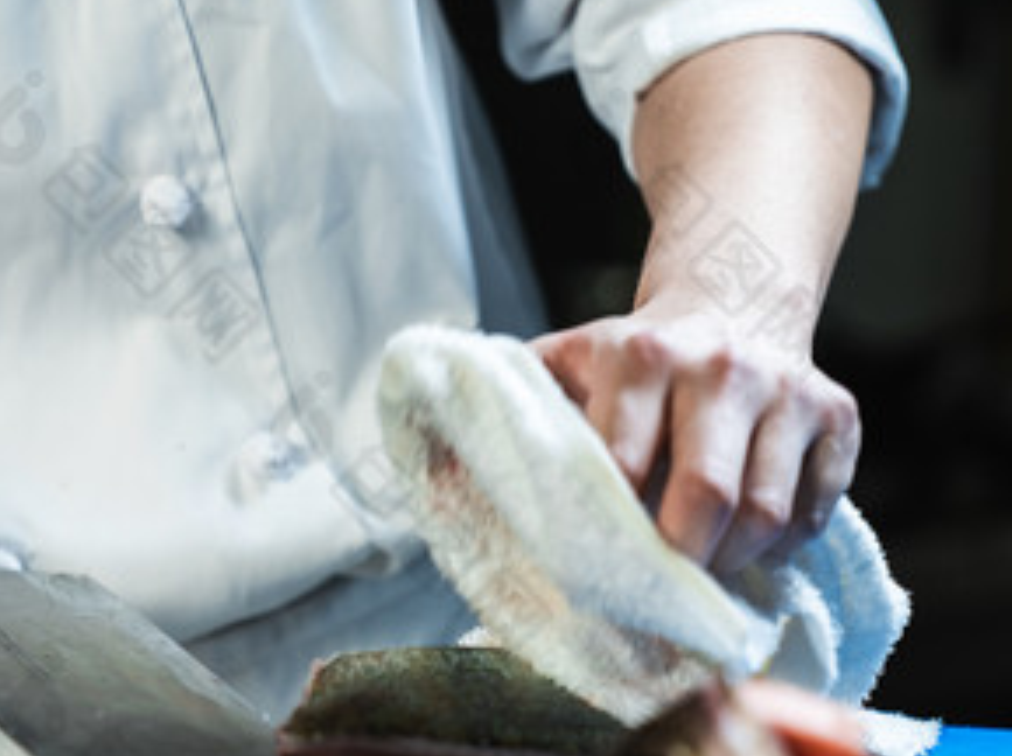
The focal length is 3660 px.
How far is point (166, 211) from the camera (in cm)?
146.2
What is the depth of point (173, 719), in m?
1.222
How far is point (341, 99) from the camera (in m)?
1.508
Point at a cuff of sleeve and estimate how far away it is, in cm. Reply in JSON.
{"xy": [733, 12], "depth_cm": 154.1}
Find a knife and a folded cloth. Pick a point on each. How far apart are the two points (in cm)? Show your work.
Knife: pixel (75, 670), depth ~ 125.1 cm
Folded cloth: pixel (611, 551), depth ~ 118.7 cm
Difference across the image ~ 18.4 cm
Depth difference = 125.1 - 118.7 = 6.4 cm
Straight-line distance = sqrt(difference across the image**2 + depth difference**2) = sqrt(18.4**2 + 6.4**2) = 19.5 cm
